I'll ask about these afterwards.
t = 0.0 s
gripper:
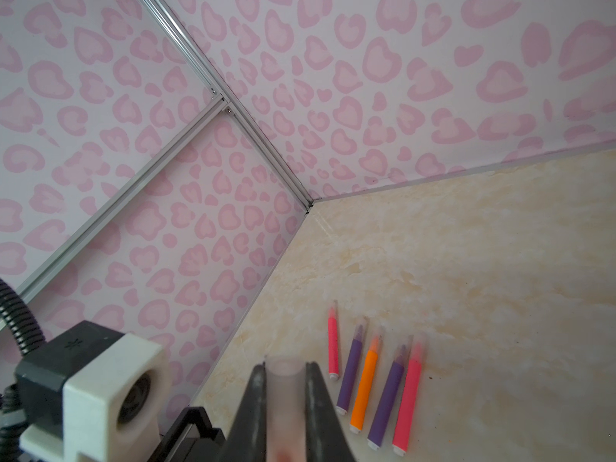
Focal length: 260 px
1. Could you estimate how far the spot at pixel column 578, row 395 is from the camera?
26.3 centimeters
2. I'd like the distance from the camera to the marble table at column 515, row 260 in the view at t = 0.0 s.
37.2 centimeters
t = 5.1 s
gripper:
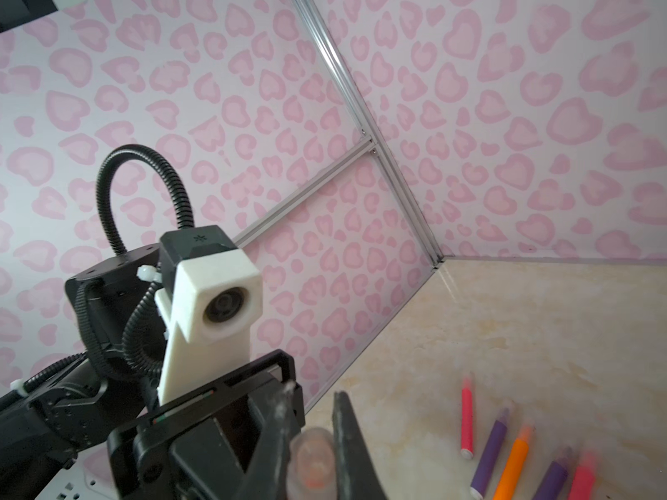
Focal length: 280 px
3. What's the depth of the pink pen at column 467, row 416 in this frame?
44.4 centimeters
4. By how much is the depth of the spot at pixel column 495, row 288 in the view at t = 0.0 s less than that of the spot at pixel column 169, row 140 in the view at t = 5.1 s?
23.1 centimeters
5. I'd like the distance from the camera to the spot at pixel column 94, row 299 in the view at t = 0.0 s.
52.1 centimeters
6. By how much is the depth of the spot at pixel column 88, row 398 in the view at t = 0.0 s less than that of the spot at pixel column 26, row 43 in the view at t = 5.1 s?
39.4 centimeters
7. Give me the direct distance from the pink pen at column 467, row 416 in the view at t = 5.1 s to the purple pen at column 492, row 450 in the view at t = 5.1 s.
5.5 centimeters
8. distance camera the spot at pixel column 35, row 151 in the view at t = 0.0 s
46.4 centimeters
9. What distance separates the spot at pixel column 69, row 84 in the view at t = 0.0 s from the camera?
50.0 centimeters
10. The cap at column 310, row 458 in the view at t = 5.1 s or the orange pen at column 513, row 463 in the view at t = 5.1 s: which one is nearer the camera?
the cap
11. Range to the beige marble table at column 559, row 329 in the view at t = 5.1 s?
49.6 centimeters
